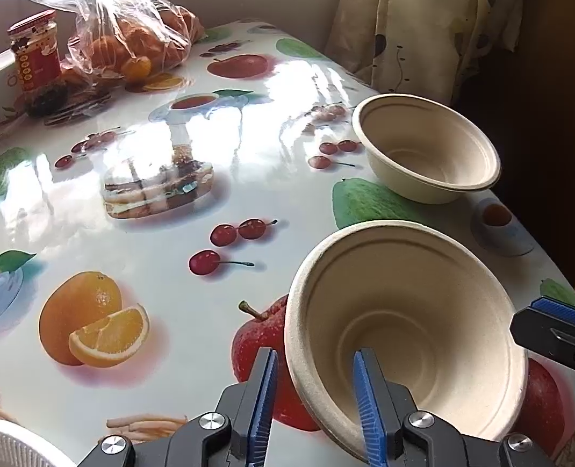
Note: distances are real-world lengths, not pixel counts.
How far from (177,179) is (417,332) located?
0.211 meters

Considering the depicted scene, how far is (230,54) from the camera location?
45.0cm

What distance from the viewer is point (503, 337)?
0.143m

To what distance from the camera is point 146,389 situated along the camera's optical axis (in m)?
0.153

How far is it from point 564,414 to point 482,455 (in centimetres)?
19.8

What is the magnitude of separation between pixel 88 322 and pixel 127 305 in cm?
2.8

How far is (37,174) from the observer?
25.2cm

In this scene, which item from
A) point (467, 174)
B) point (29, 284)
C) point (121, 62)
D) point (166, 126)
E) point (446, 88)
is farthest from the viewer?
point (446, 88)

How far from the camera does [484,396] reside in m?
0.132

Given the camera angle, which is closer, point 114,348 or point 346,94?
point 114,348

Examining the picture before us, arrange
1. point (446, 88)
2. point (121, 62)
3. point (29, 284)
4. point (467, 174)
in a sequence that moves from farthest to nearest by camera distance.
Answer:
point (446, 88), point (121, 62), point (467, 174), point (29, 284)

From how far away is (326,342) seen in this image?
15.3cm

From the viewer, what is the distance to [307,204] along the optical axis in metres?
0.253

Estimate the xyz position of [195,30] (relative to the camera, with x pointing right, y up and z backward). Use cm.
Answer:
(-15.1, 32.8, -44.4)

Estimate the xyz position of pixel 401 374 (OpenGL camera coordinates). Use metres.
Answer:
(0.063, -0.078, -0.164)

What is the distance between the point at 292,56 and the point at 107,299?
406 millimetres

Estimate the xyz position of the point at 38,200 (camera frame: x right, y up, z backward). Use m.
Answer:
(-0.221, 0.037, -0.232)

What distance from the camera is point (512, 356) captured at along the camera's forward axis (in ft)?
0.435

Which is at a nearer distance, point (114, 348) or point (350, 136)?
point (114, 348)

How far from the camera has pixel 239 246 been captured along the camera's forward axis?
22.1 centimetres

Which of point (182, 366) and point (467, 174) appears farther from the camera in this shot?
point (467, 174)

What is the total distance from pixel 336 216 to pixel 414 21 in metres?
0.437

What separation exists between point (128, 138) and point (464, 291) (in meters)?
0.313
